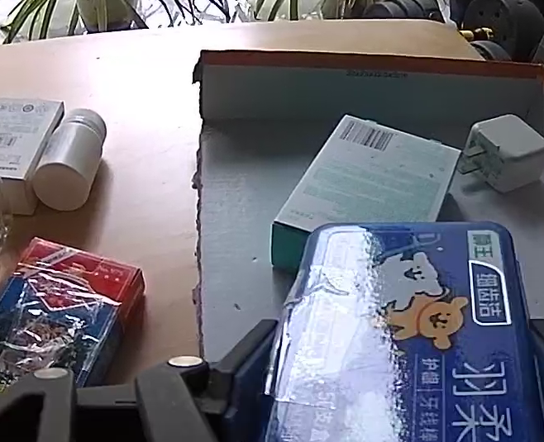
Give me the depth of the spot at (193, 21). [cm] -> 116.1 cm
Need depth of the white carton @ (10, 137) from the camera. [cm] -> 32.4 cm
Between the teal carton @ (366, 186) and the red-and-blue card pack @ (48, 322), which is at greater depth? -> The teal carton
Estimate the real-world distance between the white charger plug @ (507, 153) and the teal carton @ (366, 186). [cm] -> 9.5 cm
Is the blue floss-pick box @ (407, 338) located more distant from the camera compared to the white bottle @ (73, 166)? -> No
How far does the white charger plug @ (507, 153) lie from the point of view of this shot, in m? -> 0.328 m
